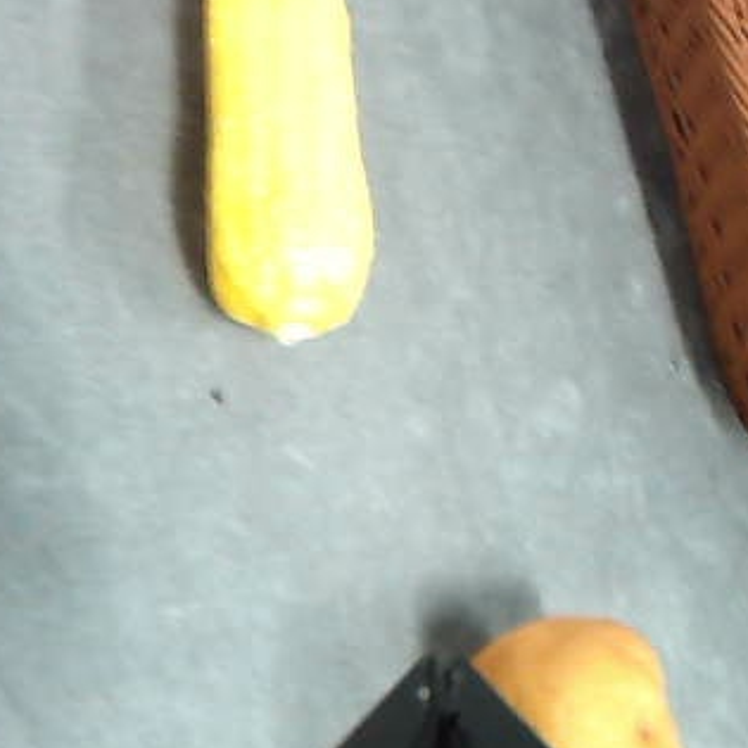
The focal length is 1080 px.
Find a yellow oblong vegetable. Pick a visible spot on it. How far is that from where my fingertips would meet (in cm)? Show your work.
Where the fingertips would meet: pixel (439, 694), depth ≈ 13.3 cm
Yellow oblong vegetable: pixel (288, 191), depth ≈ 26.8 cm
Ahead = object depth - fingertip depth = 26.8 - 13.3 = 13.5 cm
Right of the fingertips ≈ -3.8 cm
Down from the fingertips ≈ -9.8 cm
Total distance = √(ahead² + right² + down²) = √(13.5² + (-3.8)² + (-9.8)²) = 17.1 cm
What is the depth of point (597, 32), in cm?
42.8
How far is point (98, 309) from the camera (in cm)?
27.0
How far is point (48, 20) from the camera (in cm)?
28.4
